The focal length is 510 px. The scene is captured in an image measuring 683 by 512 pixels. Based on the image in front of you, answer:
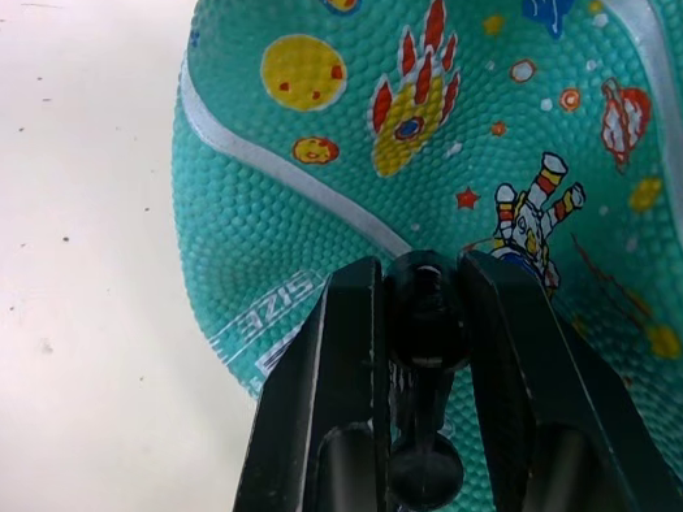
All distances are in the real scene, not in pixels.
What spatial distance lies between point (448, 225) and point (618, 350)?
45 mm

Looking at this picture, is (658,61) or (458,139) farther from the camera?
(458,139)

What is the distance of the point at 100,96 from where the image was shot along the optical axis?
0.502 ft

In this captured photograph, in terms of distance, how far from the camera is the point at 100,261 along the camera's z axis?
14.5cm

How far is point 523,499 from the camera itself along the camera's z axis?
0.062m

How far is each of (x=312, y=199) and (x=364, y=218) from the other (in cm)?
1.3

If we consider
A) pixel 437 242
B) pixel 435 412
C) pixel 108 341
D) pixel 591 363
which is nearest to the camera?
pixel 591 363

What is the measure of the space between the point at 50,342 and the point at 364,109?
108 millimetres

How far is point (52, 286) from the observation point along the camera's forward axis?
14.2 cm

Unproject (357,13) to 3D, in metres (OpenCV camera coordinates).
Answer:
(0.003, -0.038, 0.078)

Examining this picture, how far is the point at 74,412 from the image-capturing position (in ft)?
0.452

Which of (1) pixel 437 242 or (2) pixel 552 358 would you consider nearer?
(2) pixel 552 358

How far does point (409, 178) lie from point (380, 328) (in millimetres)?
45

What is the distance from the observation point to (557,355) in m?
0.065

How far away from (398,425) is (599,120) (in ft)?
0.213

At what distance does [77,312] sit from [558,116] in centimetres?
13.0

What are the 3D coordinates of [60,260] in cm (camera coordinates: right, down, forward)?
(-7.8, 0.1, 14.4)

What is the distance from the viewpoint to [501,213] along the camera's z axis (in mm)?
109

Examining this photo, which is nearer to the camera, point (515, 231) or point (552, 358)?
point (552, 358)

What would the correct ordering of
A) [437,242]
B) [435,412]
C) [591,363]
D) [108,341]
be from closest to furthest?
[591,363] → [435,412] → [437,242] → [108,341]

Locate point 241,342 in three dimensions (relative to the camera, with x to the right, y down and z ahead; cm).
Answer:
(-2.2, 1.9, 11.3)

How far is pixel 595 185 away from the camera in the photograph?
8.7cm

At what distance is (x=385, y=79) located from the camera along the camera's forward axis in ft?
0.290
